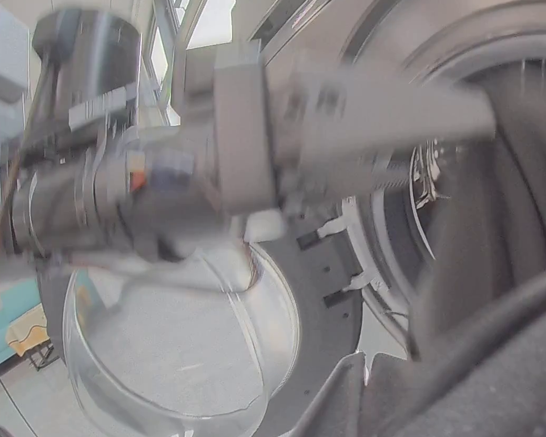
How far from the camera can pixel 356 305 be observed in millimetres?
316

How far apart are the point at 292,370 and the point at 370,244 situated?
19.3 centimetres

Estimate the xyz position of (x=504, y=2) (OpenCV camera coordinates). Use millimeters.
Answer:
(132, -140, 100)

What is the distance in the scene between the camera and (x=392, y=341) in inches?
13.60

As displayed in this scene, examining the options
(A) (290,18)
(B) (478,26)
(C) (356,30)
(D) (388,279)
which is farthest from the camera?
(D) (388,279)

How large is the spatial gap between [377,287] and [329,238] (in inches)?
3.80

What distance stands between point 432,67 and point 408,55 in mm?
23

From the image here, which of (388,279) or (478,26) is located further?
(388,279)

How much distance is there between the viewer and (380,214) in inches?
10.70

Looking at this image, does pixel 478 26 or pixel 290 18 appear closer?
pixel 478 26

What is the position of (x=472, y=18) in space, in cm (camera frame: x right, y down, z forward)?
(12.2, -13.8, 12.3)

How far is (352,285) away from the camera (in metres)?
0.311

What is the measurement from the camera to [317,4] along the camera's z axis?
22.0cm

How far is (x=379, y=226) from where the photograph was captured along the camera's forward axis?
0.918ft

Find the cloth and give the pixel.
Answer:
(529,357)

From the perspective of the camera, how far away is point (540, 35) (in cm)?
9.1

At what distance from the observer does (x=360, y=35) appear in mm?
201
